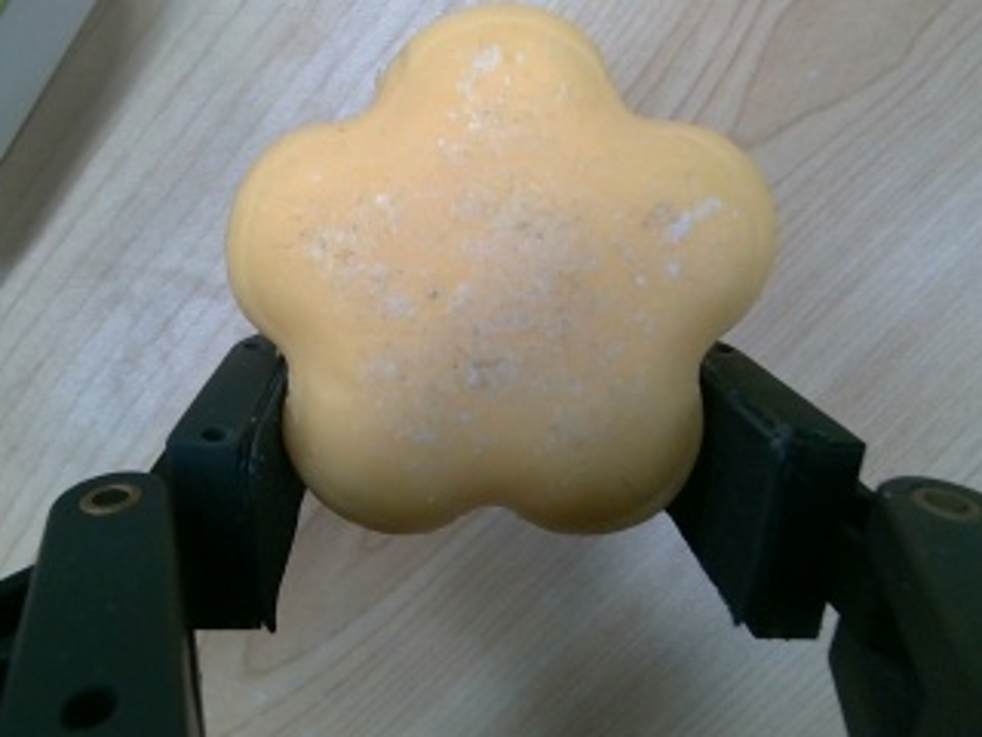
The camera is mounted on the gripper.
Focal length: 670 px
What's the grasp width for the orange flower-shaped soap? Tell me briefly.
The orange flower-shaped soap: about 5.9 cm.
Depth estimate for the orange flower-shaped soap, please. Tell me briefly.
Roughly 7.1 cm.
